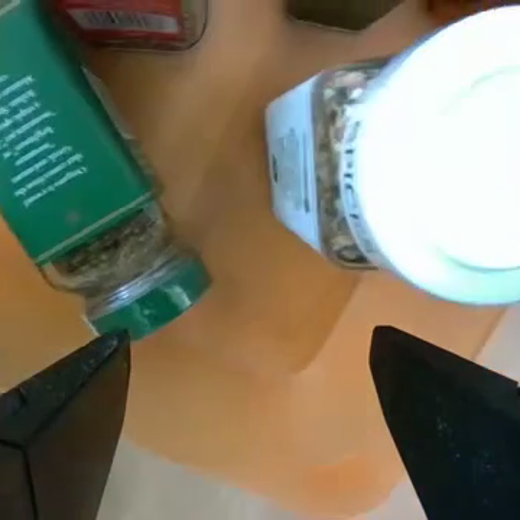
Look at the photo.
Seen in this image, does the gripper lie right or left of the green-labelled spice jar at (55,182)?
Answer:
Right
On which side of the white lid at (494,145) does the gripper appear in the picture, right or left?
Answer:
Left
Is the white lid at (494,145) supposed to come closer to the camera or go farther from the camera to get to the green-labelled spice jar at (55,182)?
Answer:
Farther
